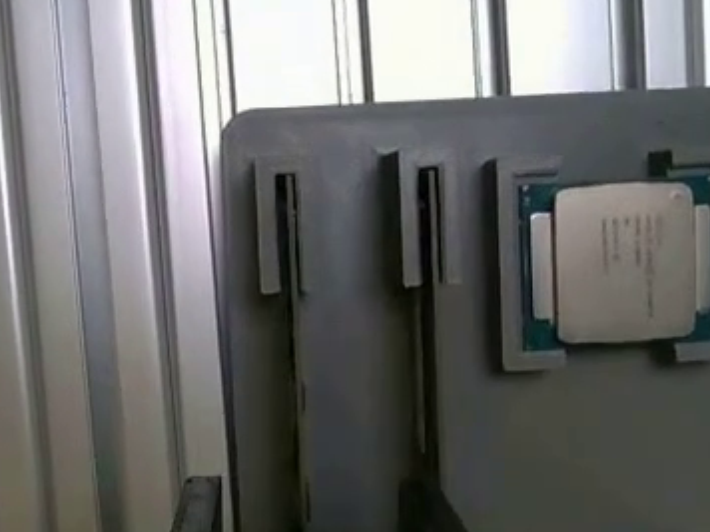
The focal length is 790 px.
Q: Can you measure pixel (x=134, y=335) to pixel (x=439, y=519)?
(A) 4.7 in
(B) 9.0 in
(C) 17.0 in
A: (A)
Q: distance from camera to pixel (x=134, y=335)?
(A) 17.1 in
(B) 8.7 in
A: (B)
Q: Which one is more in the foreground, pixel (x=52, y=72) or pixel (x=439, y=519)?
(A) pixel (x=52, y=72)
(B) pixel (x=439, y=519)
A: (B)
